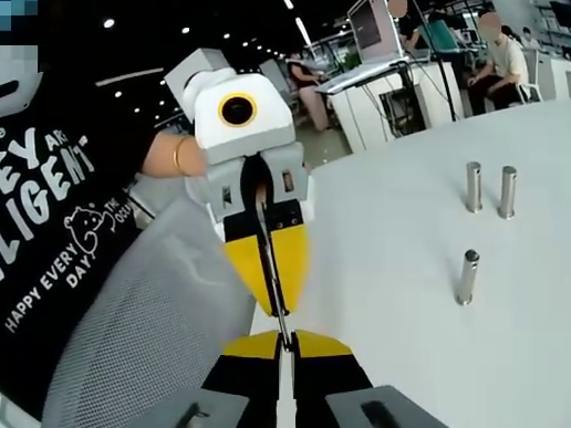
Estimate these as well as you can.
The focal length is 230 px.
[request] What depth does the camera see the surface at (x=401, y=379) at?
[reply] ~13.9 cm.
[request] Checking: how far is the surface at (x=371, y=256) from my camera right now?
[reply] ~27.1 cm.
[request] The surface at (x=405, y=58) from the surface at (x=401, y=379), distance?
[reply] ~66.5 cm.
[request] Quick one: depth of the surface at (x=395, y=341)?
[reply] ~17.2 cm.
